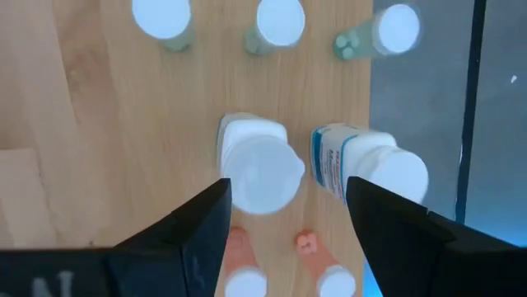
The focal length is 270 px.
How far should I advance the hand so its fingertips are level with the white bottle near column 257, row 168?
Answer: 14 mm
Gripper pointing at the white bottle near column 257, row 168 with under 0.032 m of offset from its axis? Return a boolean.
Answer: True
